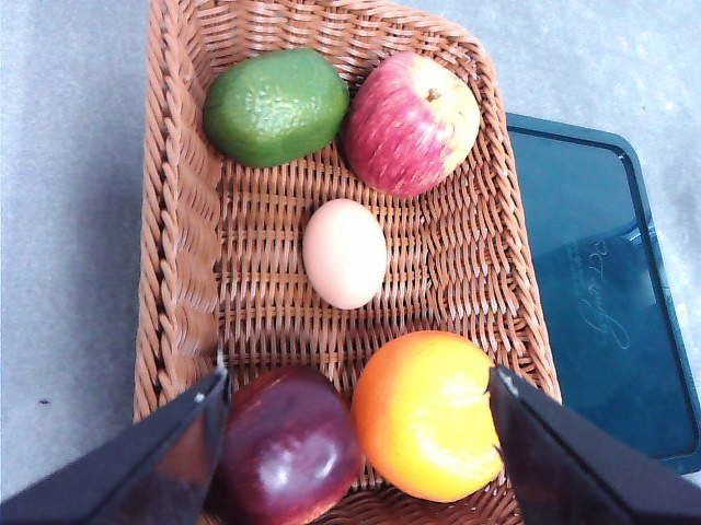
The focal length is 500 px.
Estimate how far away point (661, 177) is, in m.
0.462
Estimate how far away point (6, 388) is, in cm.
21.8
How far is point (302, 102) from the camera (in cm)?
24.9
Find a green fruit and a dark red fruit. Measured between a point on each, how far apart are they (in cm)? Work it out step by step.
Green fruit: pixel (276, 106), depth ≈ 24.2 cm
Dark red fruit: pixel (288, 446), depth ≈ 18.9 cm
Gap across the image ≈ 14.6 cm
Depth gap = 24.2 - 18.9 = 5.3 cm
Distance = √(gap across the image² + depth gap²) = √(14.6² + 5.3²) = 15.5 cm
